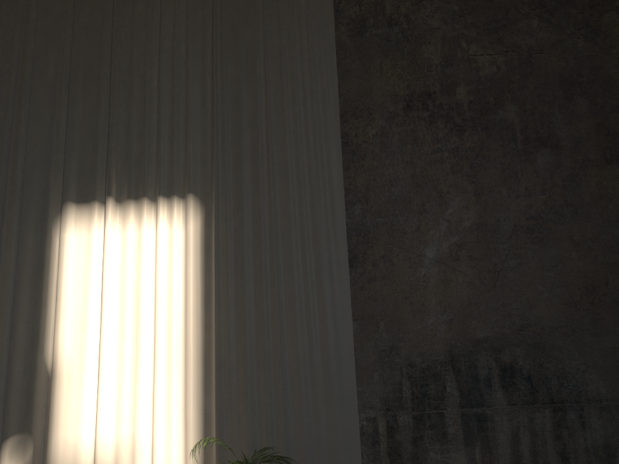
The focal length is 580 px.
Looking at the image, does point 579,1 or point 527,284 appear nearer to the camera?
point 527,284

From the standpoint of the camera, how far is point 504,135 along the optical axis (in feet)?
24.6

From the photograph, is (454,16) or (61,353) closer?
(61,353)

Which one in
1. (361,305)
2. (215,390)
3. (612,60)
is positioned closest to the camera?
(215,390)

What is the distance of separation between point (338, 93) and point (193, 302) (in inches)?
132

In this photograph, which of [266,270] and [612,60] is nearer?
[266,270]

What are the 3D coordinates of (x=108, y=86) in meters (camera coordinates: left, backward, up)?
(2.70, -8.09, 1.93)

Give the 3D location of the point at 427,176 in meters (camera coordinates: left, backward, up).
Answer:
(-1.49, -7.38, 0.69)

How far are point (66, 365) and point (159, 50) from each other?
4352mm

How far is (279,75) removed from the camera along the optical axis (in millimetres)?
7876

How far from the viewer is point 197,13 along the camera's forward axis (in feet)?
27.3

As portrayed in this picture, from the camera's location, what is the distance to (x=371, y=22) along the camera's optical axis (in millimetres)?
8226

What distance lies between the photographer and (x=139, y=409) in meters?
6.49

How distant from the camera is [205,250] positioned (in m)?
7.16

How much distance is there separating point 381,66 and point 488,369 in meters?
4.18

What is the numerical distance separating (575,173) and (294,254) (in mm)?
3614

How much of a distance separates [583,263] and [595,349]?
1032mm

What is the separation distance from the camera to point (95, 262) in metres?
7.21

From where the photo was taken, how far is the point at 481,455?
20.2 ft

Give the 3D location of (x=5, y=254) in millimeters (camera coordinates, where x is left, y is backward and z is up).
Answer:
(3811, -7330, -284)

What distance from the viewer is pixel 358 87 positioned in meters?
7.91

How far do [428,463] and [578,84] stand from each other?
202 inches

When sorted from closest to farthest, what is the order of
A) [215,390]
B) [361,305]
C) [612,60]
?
[215,390], [361,305], [612,60]
